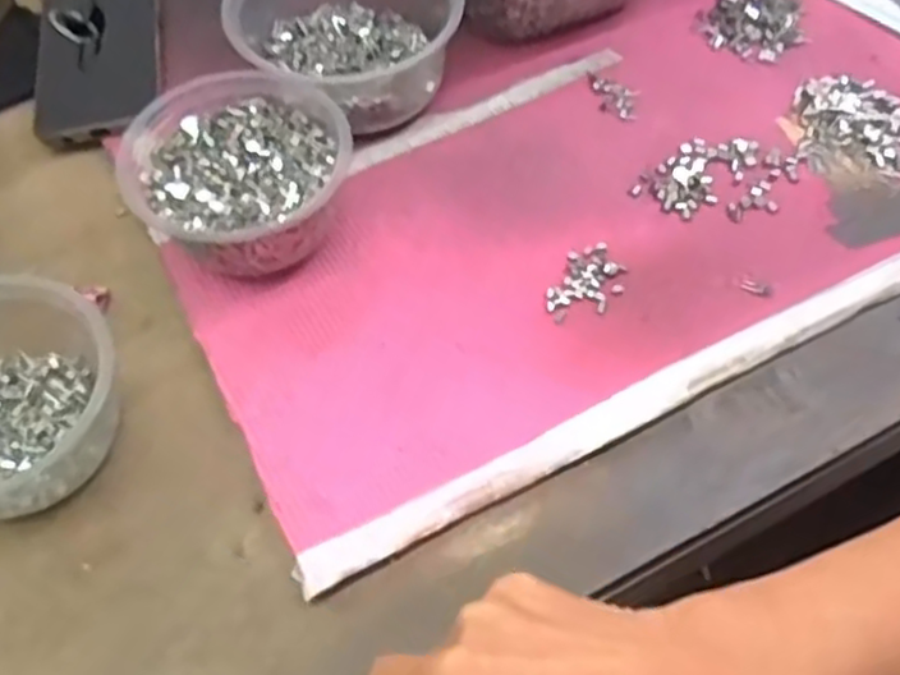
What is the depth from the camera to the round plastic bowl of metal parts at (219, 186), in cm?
47.2
